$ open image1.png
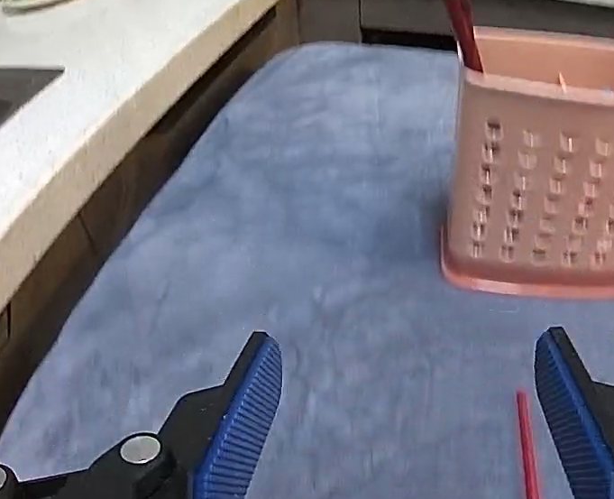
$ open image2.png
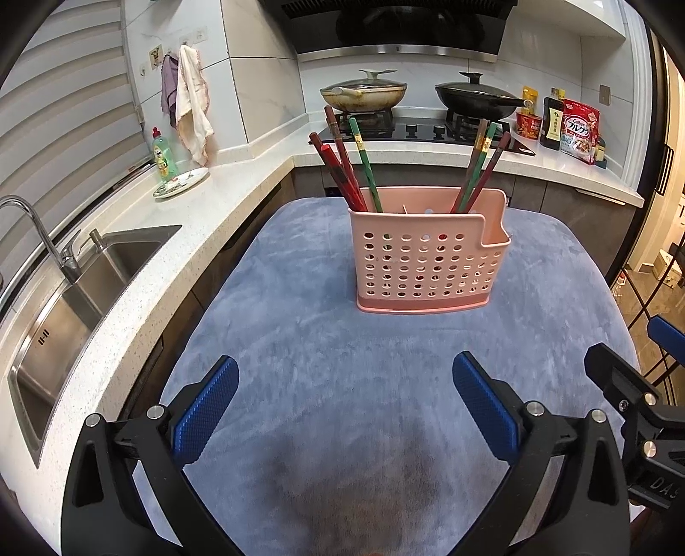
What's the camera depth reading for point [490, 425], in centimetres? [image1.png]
27.1 cm.

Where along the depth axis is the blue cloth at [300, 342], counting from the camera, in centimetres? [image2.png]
31.4 cm.

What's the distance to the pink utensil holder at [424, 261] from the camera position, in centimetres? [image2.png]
27.4 cm.

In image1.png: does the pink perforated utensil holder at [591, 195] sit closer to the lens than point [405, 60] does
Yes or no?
Yes.

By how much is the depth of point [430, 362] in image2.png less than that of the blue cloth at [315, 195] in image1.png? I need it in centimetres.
13.5 cm.

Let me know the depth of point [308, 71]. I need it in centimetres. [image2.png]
96.1 cm.

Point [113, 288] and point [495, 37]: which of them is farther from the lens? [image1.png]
Point [113, 288].

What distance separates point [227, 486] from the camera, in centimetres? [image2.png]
18.6 cm.

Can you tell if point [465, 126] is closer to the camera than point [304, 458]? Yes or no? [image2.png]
No.

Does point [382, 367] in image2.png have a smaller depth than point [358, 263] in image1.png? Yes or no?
Yes.

